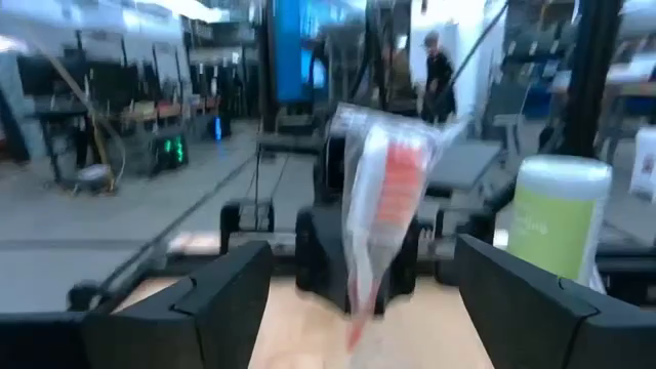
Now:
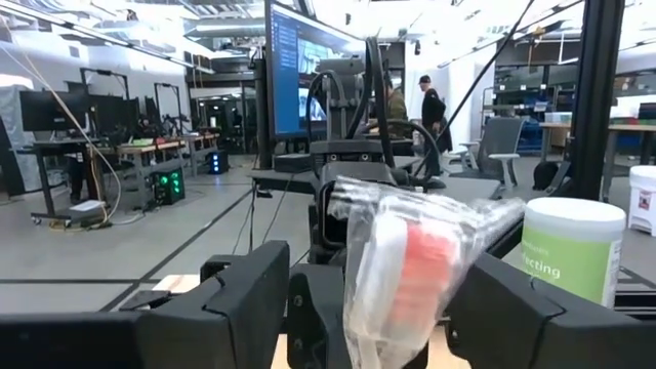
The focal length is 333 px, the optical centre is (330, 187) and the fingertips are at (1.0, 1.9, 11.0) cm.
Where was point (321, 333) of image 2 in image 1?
[324, 263]
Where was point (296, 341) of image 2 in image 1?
[303, 270]
